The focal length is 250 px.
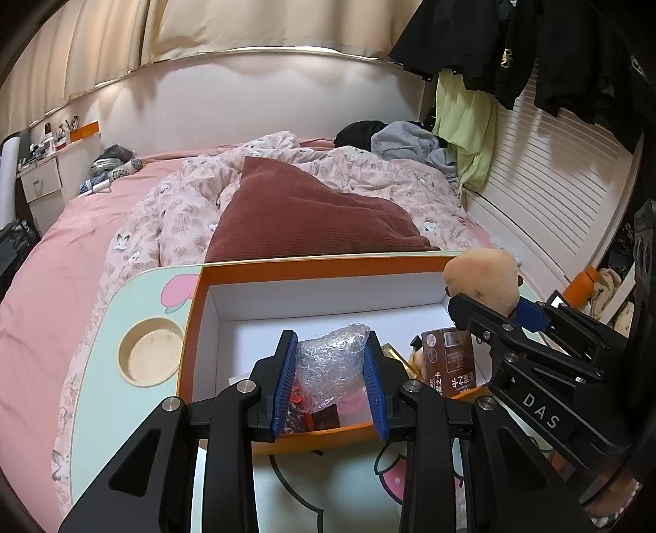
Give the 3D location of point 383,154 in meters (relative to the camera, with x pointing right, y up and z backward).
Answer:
(0.269, 0.567, -1.069)

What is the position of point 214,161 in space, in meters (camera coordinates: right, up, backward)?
(-0.373, 0.380, -0.722)

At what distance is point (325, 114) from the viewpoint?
1126 mm

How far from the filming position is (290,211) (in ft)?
1.07

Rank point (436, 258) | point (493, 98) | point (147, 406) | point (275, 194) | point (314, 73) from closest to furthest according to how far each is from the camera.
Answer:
point (147, 406) → point (436, 258) → point (275, 194) → point (493, 98) → point (314, 73)

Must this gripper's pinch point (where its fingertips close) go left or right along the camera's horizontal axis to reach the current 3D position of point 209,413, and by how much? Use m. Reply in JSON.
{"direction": "left", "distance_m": 0.038}

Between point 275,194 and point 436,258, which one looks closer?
point 436,258

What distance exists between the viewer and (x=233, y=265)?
0.18 meters

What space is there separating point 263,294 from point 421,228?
1.886 feet

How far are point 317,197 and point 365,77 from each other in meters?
1.14

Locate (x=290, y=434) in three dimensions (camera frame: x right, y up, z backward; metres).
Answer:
(-0.017, -0.074, -0.099)

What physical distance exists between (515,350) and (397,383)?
0.07 metres

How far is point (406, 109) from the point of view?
1147mm

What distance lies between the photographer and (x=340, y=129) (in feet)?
3.92

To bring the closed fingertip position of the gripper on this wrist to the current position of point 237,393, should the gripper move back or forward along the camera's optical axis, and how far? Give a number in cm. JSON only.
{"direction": "back", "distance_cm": 6.1}

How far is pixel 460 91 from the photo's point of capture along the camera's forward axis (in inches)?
26.58

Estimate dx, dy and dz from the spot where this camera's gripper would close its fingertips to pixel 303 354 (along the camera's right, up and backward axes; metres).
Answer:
(-0.011, -0.004, 0.013)

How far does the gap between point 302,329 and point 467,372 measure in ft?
0.48

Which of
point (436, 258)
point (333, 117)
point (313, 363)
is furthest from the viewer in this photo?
point (333, 117)

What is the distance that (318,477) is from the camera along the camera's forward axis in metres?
0.13

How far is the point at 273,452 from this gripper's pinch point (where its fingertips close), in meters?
0.09

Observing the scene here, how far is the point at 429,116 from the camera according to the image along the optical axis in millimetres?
1060

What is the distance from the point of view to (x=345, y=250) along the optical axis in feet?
1.05

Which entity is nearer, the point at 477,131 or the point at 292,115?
the point at 477,131

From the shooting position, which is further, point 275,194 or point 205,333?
point 275,194

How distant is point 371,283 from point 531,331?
143 mm

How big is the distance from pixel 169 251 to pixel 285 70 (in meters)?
1.07
